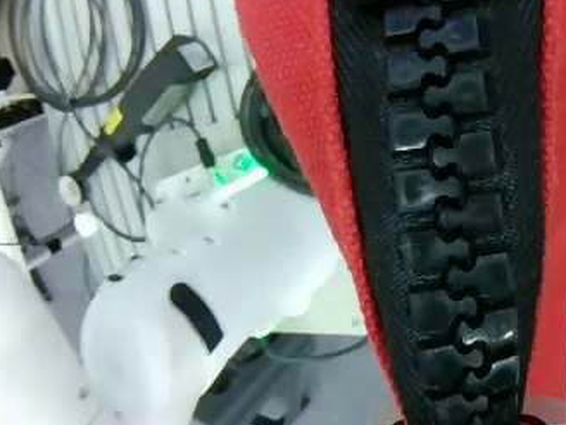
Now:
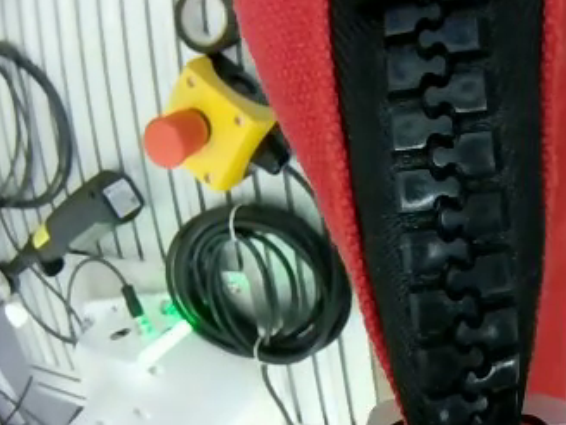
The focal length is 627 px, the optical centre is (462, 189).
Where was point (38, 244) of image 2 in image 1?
[111, 130]
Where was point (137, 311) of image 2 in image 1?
[210, 162]
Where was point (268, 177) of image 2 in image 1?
hidden
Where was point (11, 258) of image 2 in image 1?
[82, 160]
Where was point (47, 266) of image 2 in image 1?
[120, 154]
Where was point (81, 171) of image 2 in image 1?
[154, 43]
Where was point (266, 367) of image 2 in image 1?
hidden
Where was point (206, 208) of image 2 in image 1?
hidden
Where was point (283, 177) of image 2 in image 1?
hidden
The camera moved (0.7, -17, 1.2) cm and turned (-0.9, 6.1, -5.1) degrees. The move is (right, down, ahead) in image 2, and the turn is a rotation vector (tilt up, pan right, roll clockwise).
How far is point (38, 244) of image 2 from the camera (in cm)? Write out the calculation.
Match in image 1: (111, 130)
Lens distortion: too large to triangulate
Depth by eye ≈ 55.4 cm
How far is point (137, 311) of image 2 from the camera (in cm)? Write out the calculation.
Match in image 1: (210, 162)
Lens distortion: too large to triangulate
Depth by eye ≈ 51.6 cm
